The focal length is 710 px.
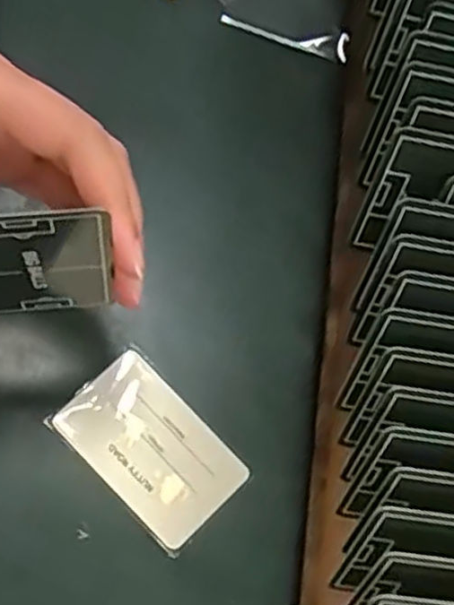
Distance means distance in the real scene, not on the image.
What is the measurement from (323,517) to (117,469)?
98mm

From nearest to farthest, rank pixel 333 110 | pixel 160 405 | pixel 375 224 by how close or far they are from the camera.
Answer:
pixel 375 224, pixel 160 405, pixel 333 110

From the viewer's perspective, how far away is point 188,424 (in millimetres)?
340

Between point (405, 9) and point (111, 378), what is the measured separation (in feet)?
0.653

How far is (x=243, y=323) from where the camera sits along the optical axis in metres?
0.360

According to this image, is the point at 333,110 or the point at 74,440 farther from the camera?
the point at 333,110

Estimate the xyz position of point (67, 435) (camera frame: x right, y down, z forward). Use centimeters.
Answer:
(-7.5, 6.2, 32.6)

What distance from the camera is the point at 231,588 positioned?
31.7cm

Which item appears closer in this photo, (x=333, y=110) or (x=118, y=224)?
(x=118, y=224)

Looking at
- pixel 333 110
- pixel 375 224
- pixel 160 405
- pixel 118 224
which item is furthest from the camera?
pixel 333 110

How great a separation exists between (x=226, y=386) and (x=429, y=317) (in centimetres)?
11.9

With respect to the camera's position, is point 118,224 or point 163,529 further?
point 163,529

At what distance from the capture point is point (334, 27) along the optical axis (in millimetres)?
422

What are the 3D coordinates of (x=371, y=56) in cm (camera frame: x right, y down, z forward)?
(6.3, -10.7, 34.2)

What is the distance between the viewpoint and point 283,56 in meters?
0.420

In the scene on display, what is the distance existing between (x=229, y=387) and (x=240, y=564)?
85 mm

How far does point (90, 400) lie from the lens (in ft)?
1.091

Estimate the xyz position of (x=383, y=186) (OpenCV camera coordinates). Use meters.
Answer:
(0.061, -0.044, 0.298)

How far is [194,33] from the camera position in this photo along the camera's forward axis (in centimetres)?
41.4

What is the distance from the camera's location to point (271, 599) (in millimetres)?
319

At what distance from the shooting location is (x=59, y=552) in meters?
0.312

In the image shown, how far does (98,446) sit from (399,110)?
19.2 cm
